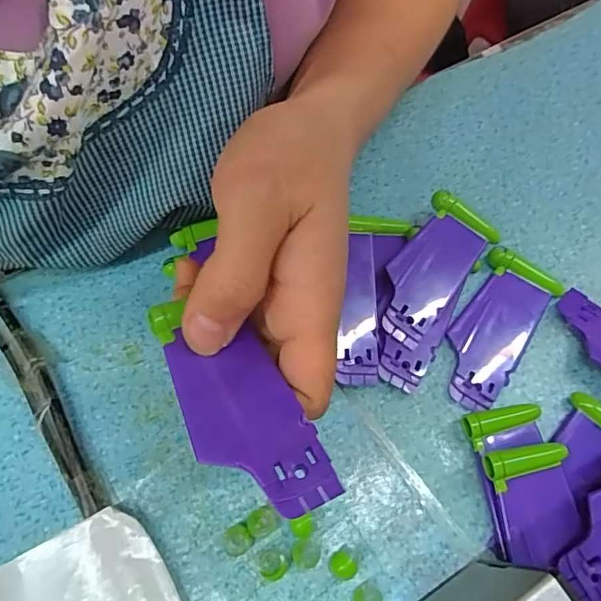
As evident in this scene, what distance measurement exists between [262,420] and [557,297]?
19.3 centimetres

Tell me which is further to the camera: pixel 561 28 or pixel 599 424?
pixel 561 28

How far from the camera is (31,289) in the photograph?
27.9cm

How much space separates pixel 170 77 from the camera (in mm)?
220

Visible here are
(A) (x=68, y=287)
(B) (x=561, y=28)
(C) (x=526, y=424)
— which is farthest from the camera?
(B) (x=561, y=28)

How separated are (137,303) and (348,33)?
172mm

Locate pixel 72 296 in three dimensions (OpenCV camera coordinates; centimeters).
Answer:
(-12.3, -0.2, 27.8)

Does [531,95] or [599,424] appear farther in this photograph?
[531,95]

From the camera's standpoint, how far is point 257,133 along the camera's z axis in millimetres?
178

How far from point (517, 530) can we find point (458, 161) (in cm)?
21.3

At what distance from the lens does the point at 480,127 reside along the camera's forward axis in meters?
0.337

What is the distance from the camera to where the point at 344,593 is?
0.223m

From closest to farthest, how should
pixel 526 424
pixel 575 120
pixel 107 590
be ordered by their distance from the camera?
pixel 107 590 < pixel 526 424 < pixel 575 120

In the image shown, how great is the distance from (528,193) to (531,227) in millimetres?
25

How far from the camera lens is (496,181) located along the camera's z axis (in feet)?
1.041

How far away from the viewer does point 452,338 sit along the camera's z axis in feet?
0.875

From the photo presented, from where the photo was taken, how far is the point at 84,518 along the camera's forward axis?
231 mm

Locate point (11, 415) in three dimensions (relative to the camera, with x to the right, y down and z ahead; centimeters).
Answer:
(-14.2, 5.7, 25.3)

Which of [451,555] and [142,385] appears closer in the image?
[451,555]

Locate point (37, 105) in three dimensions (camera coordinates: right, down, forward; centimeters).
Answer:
(-9.0, -6.7, 17.7)

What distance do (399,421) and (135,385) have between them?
0.133 meters

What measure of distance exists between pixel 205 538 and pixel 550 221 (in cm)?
25.6

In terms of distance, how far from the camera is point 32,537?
22.9cm
